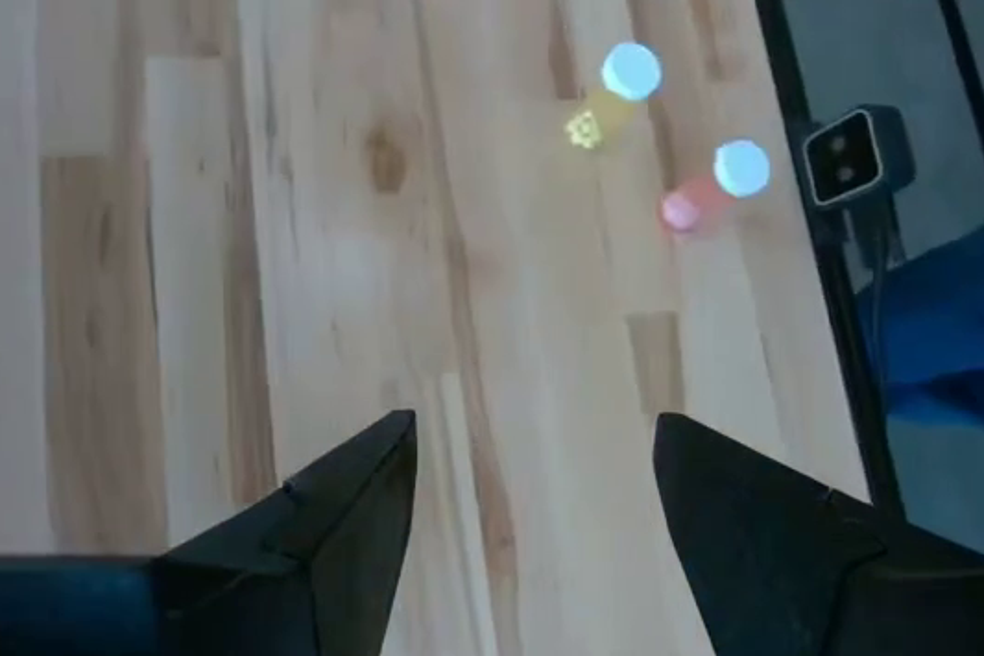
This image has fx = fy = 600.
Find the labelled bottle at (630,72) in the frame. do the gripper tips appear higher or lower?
The gripper tips are lower in the frame.
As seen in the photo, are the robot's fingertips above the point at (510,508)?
Yes.
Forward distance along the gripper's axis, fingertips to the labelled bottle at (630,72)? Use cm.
In the gripper's forward direction, the gap from the tips to the labelled bottle at (630,72) measures 20.7 centimetres.
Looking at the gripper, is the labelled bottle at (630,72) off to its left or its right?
Relative to my fingers, the labelled bottle at (630,72) is on my right.
